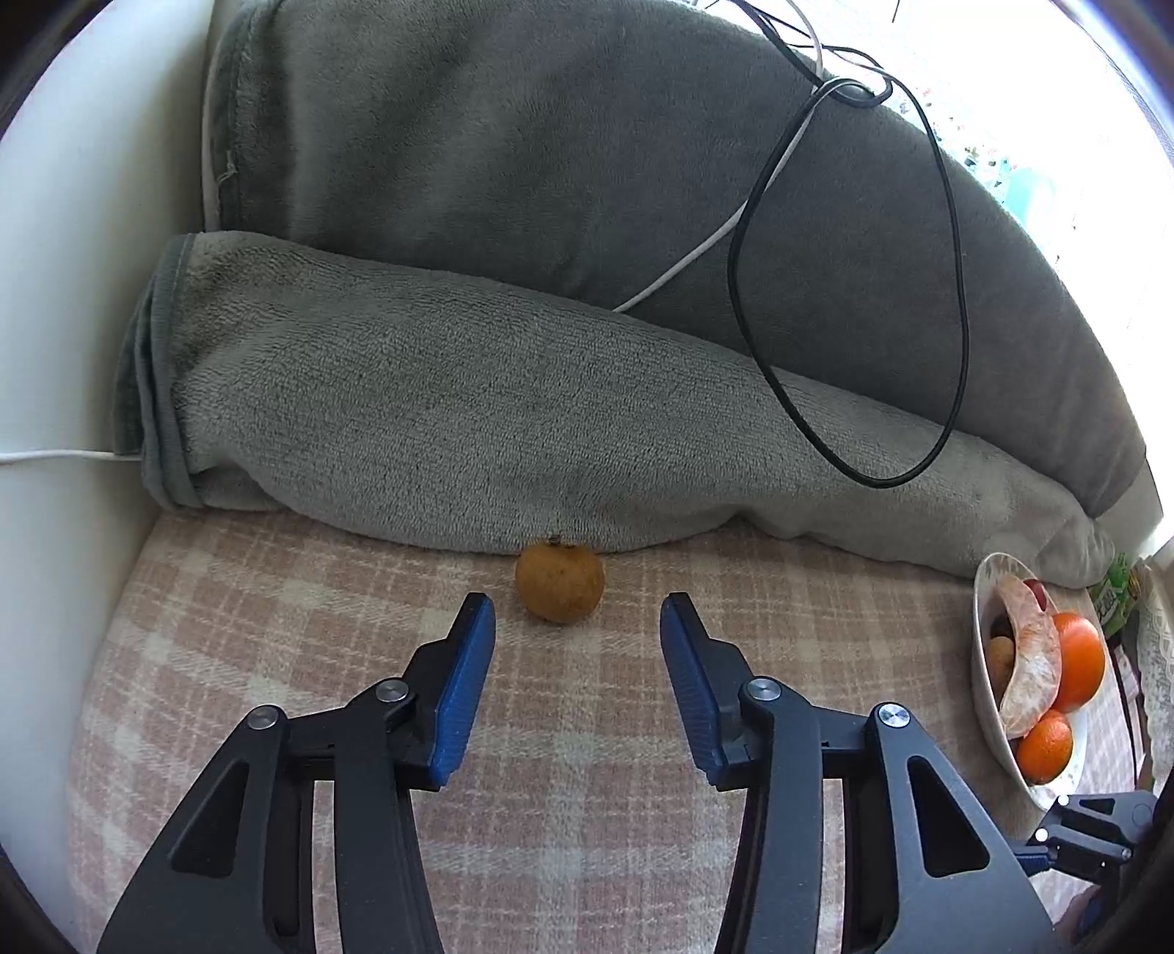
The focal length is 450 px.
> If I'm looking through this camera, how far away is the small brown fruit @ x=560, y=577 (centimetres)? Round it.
14 centimetres.
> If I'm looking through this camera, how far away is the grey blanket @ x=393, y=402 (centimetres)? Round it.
14 centimetres.
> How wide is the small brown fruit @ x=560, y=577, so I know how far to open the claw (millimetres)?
29 millimetres.
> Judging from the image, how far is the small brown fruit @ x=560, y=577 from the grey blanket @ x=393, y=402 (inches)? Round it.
3 inches.
